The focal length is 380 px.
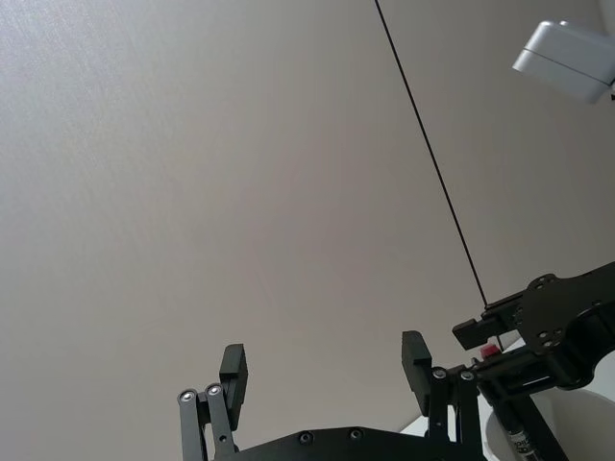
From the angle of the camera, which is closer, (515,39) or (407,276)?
(407,276)

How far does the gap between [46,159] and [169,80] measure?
0.132 meters

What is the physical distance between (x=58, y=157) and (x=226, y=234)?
16.3 centimetres

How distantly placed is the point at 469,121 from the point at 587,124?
24.7 cm

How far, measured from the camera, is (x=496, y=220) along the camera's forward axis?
0.519 metres

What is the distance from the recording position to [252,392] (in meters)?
0.387

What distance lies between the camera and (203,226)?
0.375m

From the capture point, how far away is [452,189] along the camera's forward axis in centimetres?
49.2

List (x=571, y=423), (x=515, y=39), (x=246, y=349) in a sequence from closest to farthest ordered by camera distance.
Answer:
(x=571, y=423), (x=246, y=349), (x=515, y=39)

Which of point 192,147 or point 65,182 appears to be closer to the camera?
point 65,182

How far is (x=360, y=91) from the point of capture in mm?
444

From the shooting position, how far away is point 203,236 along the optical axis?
0.375m

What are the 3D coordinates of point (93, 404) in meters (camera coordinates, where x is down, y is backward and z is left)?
(0.160, -0.334, 0.192)

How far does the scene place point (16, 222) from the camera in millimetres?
318

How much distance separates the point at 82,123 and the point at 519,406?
1.403ft

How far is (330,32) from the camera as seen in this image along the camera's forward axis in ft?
1.410

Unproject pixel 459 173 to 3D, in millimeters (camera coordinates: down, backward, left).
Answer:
(-68, -498, -199)
